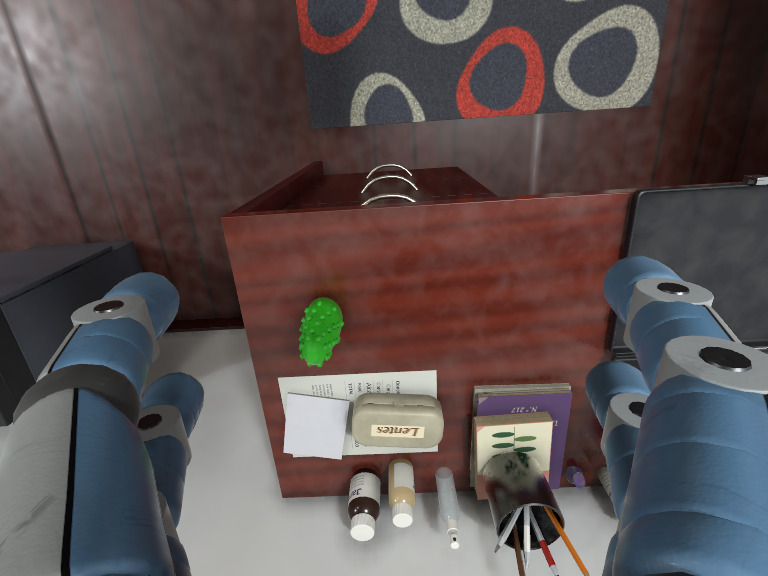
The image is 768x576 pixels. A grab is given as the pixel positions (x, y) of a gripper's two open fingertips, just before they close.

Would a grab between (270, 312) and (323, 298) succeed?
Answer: No

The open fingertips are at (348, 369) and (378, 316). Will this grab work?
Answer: No

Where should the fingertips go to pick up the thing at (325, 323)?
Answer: [[293, 330], [341, 345]]

